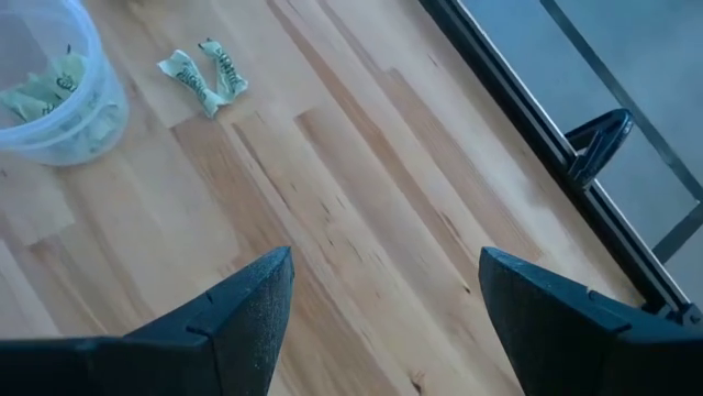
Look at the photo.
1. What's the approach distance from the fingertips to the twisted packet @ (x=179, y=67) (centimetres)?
22 centimetres more.
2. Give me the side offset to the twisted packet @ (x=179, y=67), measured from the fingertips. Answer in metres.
Probably 0.16 metres left.
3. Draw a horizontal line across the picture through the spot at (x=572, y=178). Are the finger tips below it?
Yes.
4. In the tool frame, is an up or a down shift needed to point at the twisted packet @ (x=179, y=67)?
The gripper should go up.
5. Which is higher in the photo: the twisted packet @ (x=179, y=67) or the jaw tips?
The twisted packet @ (x=179, y=67) is higher in the photo.
